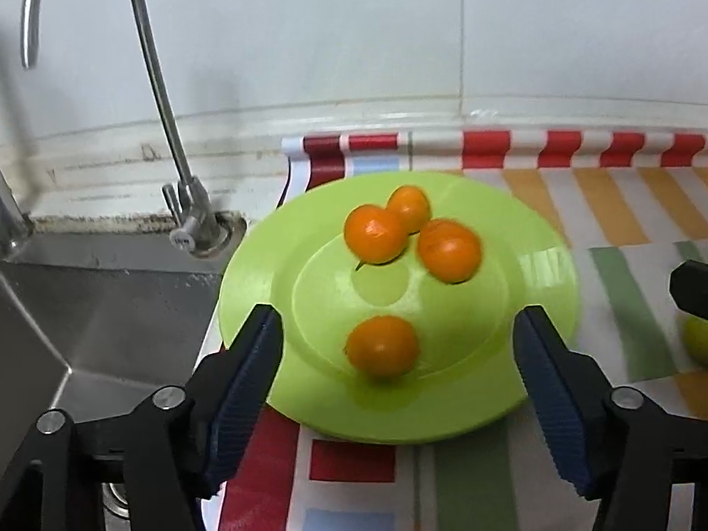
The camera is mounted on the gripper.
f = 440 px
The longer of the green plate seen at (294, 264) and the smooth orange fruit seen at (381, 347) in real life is the green plate.
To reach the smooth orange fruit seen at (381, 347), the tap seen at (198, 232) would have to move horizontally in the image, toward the right.
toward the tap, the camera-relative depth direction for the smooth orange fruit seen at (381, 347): farther
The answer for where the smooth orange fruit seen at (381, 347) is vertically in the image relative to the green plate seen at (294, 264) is down.
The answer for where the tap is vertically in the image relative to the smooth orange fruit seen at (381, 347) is up.
